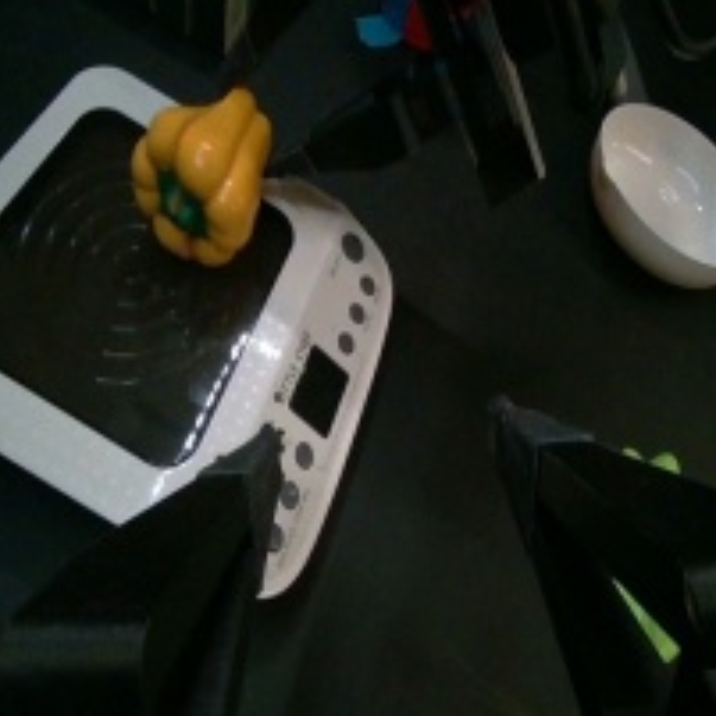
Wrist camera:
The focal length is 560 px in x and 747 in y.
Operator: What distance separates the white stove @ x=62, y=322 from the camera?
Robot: 0.244 meters
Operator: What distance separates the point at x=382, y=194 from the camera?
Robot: 0.369 meters
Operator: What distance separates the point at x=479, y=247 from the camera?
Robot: 0.369 meters
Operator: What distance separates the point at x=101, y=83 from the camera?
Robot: 0.296 meters
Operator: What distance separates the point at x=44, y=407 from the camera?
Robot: 0.225 meters
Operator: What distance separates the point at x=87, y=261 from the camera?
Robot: 0.258 meters
